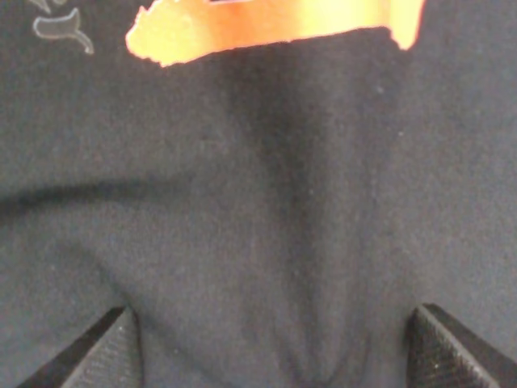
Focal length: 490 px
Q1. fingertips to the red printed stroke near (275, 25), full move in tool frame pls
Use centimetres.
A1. Left by 0.1 cm, up by 6.8 cm, forward by 0.4 cm.

